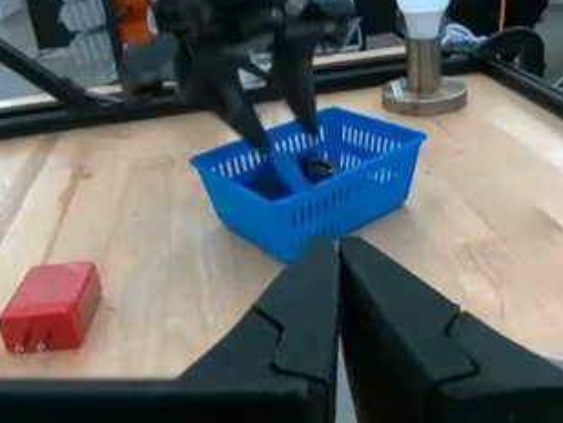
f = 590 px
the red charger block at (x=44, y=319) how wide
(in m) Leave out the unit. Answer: 0.057
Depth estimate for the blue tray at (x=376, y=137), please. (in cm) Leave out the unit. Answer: 48.8
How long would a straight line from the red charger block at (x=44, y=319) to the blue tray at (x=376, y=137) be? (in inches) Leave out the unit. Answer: 11.2
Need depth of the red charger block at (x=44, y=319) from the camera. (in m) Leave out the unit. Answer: 0.340
